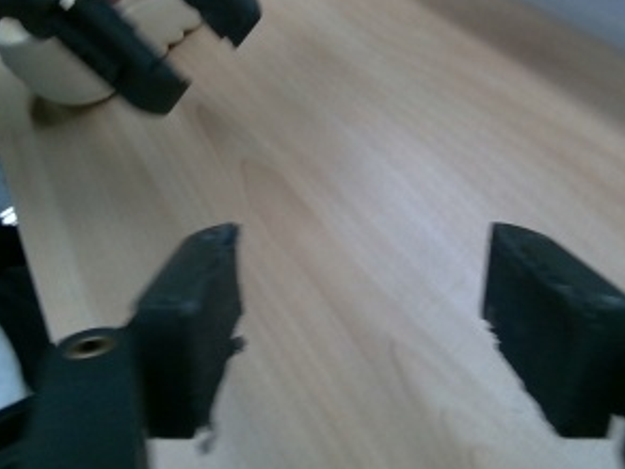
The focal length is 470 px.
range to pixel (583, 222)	188mm
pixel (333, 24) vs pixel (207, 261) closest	Pixel (207, 261)
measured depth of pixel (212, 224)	237mm
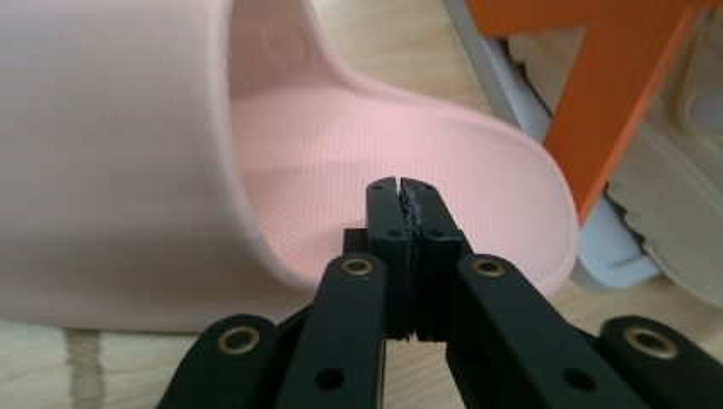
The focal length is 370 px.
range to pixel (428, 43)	196mm
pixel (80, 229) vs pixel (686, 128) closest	Pixel (80, 229)
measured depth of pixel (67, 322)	104mm
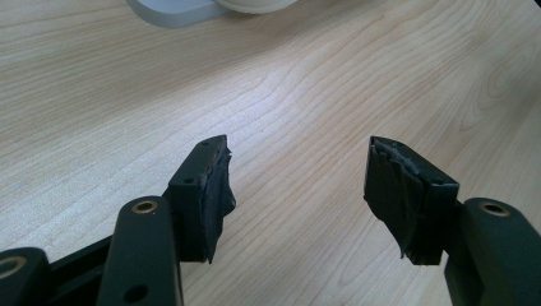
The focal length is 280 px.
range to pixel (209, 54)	180mm
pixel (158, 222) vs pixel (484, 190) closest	Pixel (158, 222)
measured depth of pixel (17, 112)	130mm
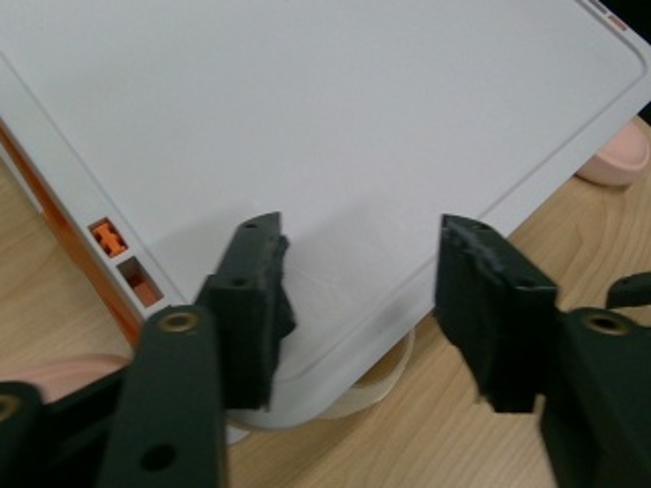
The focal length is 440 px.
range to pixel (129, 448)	49mm
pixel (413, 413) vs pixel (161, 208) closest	Pixel (161, 208)
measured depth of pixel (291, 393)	99mm
